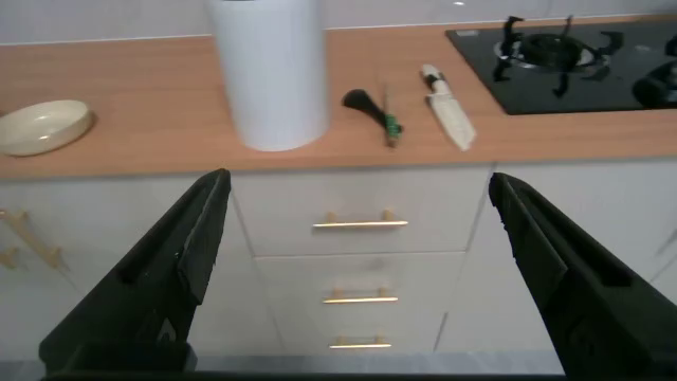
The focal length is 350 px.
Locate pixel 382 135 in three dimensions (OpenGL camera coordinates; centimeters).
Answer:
(6.4, 7.7, -49.0)

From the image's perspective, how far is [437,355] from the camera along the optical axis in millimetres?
946

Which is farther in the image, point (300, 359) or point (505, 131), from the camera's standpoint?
point (300, 359)

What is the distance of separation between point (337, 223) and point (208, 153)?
219mm

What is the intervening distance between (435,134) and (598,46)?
1.598 feet

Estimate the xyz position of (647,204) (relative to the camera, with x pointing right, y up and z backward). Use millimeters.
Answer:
(481, -22, -526)

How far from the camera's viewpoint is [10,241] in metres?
0.61

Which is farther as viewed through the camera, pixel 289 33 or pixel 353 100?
pixel 353 100

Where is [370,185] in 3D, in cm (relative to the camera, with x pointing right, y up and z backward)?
(4.9, 0.7, -50.8)

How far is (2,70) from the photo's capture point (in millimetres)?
783

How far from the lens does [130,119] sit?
562 millimetres

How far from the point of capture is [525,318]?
79.8 cm

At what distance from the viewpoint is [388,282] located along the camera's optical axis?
0.69 meters

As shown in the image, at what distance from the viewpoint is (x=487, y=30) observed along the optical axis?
79.6 cm

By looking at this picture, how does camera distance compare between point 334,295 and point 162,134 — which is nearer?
point 162,134

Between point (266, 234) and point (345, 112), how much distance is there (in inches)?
9.52

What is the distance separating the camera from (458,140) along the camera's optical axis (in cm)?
46.6

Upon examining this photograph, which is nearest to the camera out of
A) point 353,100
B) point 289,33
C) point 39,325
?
point 289,33

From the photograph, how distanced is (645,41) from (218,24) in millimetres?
840

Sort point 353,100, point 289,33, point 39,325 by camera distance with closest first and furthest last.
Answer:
point 289,33, point 353,100, point 39,325

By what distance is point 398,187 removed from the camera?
0.51m

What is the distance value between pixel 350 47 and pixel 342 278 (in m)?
0.50

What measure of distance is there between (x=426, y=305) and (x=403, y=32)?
2.094 feet
